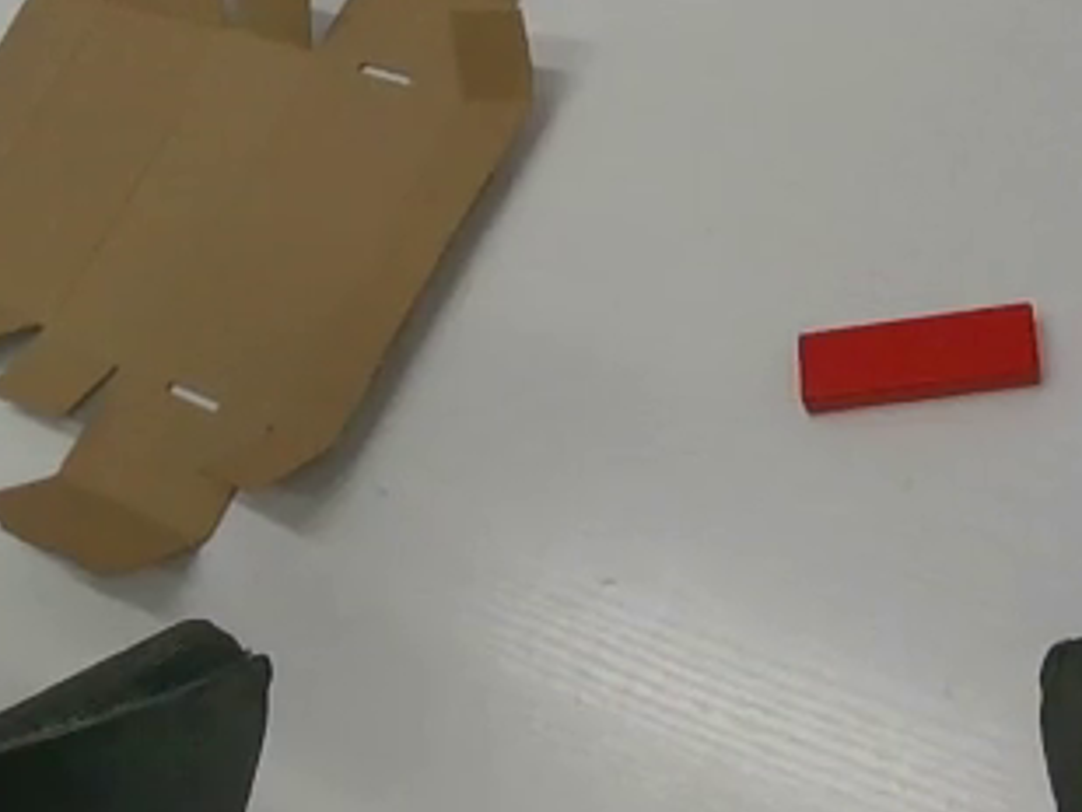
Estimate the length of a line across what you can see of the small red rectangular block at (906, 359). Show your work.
Real span: about 8.7 cm
Opposite edges: (799, 373), (1039, 343)
Apparent span = sqrt((1039 - 799)^2 + (373 - 343)^2) = 242 px
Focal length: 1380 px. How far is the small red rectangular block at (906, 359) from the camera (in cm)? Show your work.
Depth = focal length * real span / apparent span = 1380 * 8.7 / 242 = 49.6 cm
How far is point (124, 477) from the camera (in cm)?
59.1
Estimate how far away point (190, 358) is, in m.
0.61
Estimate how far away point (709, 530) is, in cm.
51.4
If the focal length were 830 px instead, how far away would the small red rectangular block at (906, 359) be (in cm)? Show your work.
Depth = focal length * real span / apparent span = 830 * 8.7 / 242 = 29.8 cm
